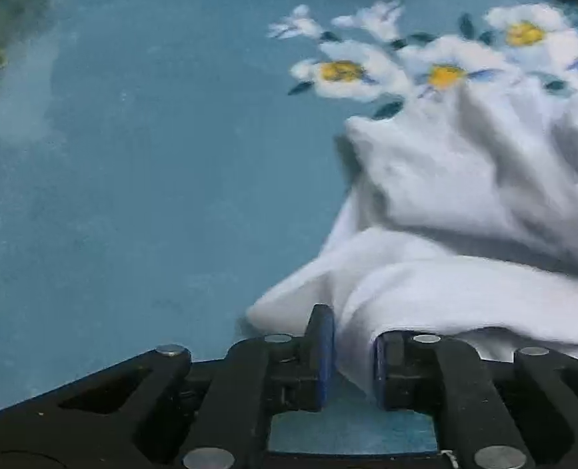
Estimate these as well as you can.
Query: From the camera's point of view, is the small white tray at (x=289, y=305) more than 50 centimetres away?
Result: no small white tray in this image
Query: what depth is the teal floral bedspread at (x=117, y=164) at
No need to be exact. Write numbers in words.
Result: twenty-seven centimetres
